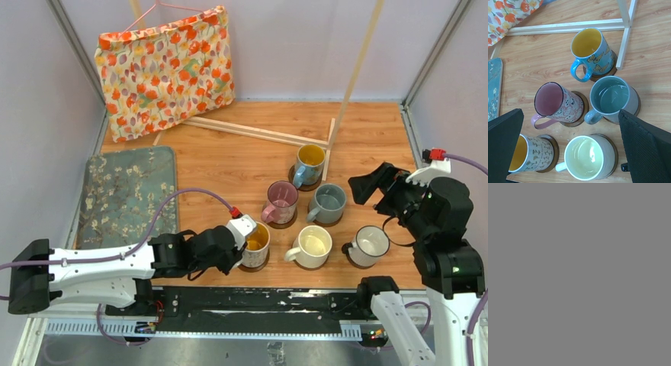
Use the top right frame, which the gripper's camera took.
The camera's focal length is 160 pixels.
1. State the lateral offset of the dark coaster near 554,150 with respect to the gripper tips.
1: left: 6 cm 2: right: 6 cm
1
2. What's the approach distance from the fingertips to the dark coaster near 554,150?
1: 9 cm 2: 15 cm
1
